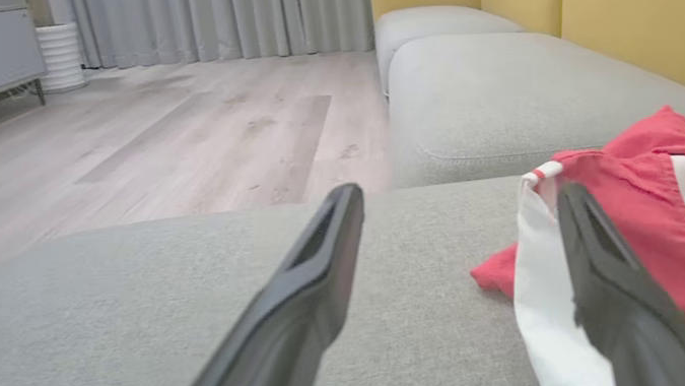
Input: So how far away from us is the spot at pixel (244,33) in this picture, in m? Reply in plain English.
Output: About 3.68m from the camera.
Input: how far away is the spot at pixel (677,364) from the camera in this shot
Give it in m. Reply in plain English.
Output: Maybe 0.06m.
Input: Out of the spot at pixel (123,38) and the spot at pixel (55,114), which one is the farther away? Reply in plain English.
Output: The farther one is the spot at pixel (123,38).
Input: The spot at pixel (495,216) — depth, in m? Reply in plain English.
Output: It's roughly 0.39m from the lens.
